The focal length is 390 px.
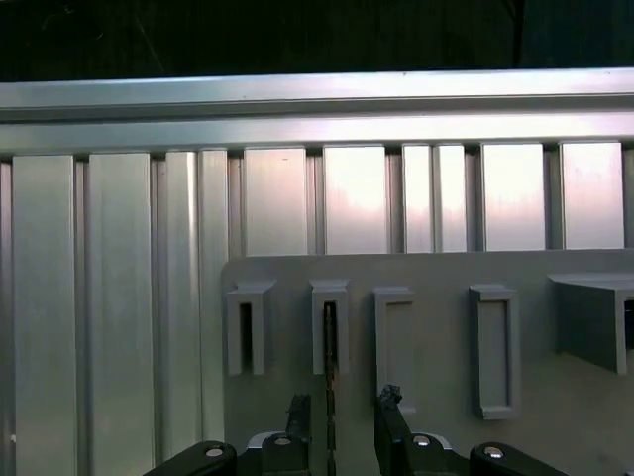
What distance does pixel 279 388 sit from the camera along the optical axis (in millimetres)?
189

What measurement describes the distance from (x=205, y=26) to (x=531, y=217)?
1008 mm

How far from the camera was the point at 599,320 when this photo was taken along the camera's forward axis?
157 mm

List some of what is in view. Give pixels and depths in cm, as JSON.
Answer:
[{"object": "gray holder", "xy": [436, 426], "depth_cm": 18.7}, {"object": "desk", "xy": [119, 297], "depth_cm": 19.4}, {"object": "ram stick", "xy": [330, 376], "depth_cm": 17.6}, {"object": "table", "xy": [277, 197], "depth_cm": 19.4}]

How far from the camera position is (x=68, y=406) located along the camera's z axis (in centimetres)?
19.4

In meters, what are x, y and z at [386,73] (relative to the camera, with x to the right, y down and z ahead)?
(0.036, -0.084, 0.195)

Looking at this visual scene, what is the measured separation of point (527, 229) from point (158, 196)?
0.185 meters

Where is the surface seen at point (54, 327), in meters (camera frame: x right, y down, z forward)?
(-0.130, 0.042, 0.194)

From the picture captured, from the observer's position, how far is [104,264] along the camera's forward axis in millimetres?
194

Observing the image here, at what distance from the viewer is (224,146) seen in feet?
0.642

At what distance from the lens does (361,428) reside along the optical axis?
0.617ft

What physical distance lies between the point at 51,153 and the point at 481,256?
22.0 centimetres

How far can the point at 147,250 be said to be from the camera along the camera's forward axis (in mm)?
194

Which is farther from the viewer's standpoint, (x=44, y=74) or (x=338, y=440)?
(x=44, y=74)

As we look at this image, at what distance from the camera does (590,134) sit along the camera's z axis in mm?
194

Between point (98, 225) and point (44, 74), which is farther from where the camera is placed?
point (44, 74)

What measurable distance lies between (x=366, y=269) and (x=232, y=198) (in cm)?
7.5
